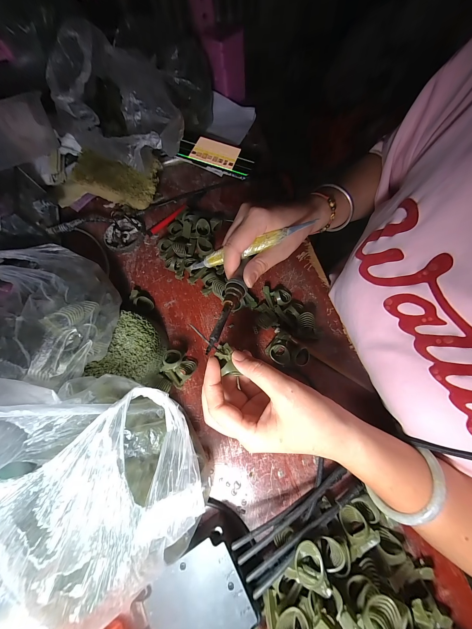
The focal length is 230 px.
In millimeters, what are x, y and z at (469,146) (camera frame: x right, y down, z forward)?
(171, -123, 166)

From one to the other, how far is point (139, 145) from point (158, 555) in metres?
0.446

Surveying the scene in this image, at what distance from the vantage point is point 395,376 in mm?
202

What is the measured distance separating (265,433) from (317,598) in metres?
0.145

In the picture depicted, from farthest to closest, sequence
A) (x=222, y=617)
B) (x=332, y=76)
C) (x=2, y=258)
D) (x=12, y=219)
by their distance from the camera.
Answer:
(x=332, y=76) > (x=12, y=219) > (x=2, y=258) > (x=222, y=617)

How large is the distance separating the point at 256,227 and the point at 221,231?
17.7cm

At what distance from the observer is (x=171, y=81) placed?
396 millimetres

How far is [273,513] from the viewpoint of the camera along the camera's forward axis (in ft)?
0.793

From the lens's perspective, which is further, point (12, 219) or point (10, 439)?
point (12, 219)

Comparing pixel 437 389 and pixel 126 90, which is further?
pixel 126 90

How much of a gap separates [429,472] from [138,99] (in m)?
0.576

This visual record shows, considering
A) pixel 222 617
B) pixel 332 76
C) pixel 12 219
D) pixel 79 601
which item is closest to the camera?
pixel 79 601

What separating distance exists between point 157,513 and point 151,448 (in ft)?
0.246

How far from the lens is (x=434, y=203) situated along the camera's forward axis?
7.00 inches

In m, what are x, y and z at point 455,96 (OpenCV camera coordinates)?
(0.183, -0.183, 0.189)

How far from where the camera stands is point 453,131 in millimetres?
180

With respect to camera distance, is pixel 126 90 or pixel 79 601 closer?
pixel 79 601

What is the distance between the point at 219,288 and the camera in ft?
1.079

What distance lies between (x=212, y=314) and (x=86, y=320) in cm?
15.6

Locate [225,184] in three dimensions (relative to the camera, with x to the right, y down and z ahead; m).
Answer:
(-0.022, -0.256, 0.444)

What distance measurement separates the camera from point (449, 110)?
19.5 centimetres

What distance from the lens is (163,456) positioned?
18.4cm

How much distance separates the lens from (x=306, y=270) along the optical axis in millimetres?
357
